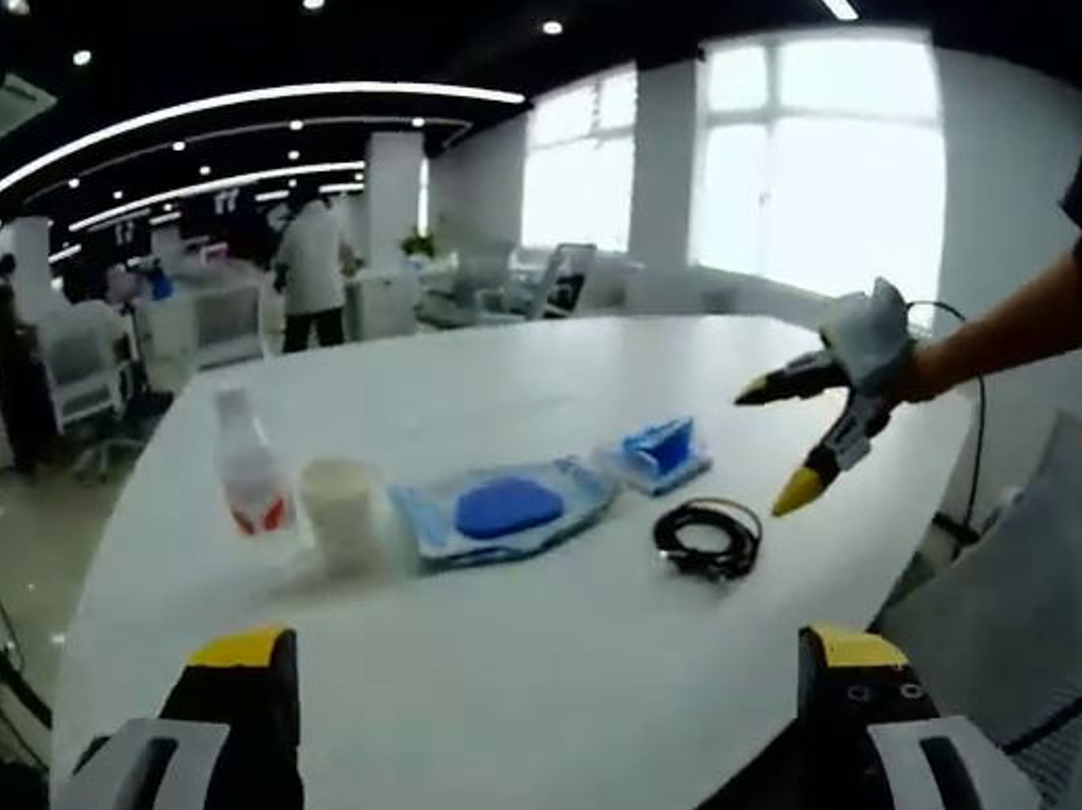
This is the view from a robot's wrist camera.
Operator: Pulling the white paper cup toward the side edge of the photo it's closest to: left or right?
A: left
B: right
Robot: A
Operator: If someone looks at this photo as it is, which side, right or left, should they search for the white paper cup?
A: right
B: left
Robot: B
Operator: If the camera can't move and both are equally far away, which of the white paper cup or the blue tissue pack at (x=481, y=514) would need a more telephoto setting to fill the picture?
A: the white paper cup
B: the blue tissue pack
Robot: A
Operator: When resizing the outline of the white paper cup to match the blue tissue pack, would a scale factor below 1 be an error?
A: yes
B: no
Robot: A
